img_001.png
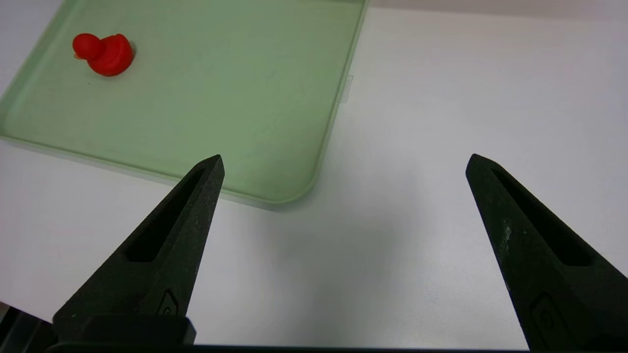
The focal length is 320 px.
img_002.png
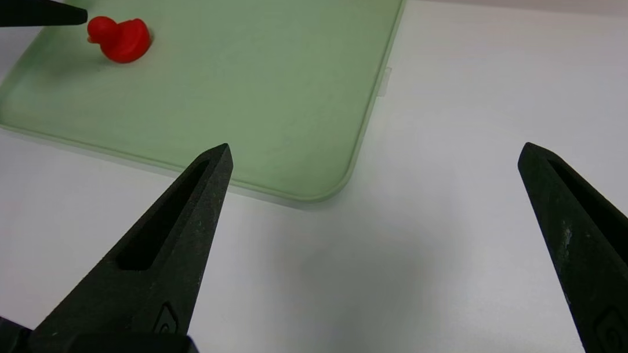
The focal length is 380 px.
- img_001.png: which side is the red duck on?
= left
